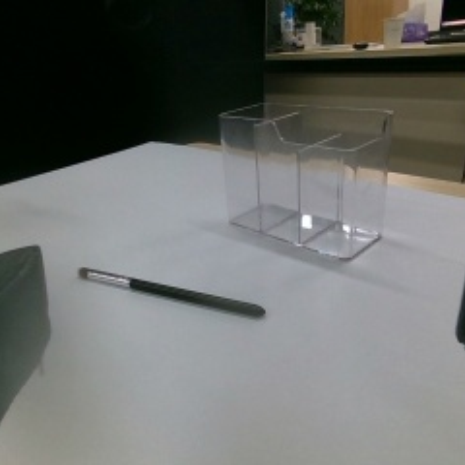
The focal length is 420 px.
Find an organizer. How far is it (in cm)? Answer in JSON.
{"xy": [305, 152], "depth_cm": 29.8}
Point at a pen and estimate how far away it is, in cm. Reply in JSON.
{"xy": [225, 305], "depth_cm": 27.0}
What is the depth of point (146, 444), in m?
0.19
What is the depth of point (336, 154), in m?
0.28
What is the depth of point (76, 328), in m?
0.27
